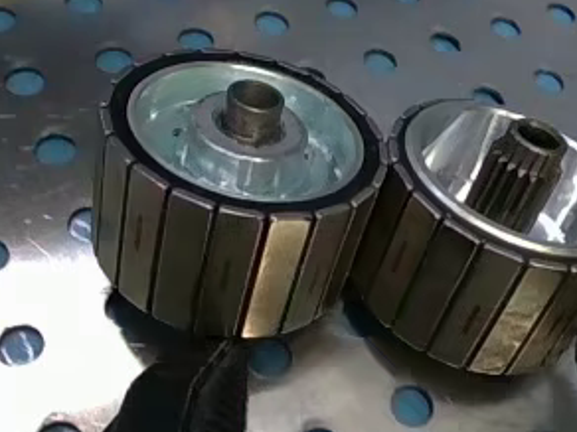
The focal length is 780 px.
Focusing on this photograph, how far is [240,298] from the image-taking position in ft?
0.319

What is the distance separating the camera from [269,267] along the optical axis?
0.095 meters

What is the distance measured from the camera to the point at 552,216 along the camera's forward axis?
107mm

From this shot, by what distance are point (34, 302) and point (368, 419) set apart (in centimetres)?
4.9

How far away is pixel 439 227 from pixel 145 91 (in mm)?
42

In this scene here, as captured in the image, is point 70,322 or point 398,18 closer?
point 70,322

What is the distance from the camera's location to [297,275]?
9.7 cm

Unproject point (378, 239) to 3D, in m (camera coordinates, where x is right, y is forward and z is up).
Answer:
(0.012, 0.107, -0.003)

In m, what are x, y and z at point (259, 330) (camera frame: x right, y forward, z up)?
(-0.004, 0.102, -0.015)

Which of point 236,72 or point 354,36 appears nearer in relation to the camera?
point 236,72

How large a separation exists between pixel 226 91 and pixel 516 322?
0.161 ft

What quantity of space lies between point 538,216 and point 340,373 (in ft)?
0.115

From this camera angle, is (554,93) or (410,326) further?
(554,93)

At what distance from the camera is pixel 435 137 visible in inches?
4.36

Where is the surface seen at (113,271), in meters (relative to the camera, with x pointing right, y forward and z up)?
(-0.023, 0.102, -0.007)

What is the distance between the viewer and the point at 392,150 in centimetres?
10.8

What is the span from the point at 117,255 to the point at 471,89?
7.9cm

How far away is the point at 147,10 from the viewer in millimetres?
144

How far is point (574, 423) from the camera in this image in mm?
110

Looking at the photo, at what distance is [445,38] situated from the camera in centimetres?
15.5

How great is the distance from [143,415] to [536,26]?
11.9 cm
